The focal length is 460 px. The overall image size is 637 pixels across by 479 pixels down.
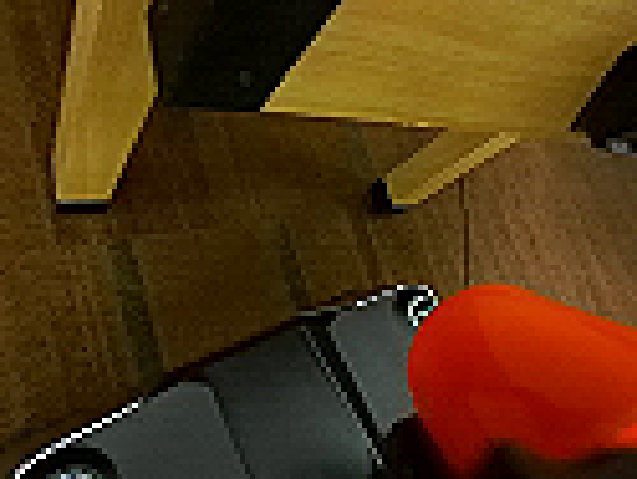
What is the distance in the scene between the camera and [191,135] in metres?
0.986

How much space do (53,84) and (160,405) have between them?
25.79 inches

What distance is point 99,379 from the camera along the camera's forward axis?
2.541ft

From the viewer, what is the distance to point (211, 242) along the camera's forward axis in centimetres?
93.6

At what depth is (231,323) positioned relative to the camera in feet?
2.973

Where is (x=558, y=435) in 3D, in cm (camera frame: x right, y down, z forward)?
(5.1, 4.2, 9.4)

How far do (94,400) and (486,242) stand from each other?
1.084 meters

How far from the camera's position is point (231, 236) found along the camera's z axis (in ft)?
3.151

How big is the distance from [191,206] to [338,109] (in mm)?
700

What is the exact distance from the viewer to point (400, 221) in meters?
1.208

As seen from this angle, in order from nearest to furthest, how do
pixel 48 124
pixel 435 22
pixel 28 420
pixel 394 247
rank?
1. pixel 435 22
2. pixel 28 420
3. pixel 48 124
4. pixel 394 247

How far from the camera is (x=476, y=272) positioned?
1307mm

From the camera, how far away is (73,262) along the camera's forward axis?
2.644 feet

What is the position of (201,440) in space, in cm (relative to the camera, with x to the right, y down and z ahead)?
(-13.5, 23.4, 54.8)

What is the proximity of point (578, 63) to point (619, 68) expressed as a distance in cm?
3.6

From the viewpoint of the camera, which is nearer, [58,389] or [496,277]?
[58,389]

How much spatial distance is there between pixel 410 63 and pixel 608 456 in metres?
0.222

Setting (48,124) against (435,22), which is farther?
(48,124)

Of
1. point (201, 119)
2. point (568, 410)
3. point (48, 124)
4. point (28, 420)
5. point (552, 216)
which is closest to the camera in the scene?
point (568, 410)

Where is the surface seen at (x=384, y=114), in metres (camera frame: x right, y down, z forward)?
(0.045, -0.083, 0.306)

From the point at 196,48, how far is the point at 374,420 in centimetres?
57.9

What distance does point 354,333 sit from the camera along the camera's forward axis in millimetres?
700

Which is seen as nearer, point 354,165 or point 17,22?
point 17,22
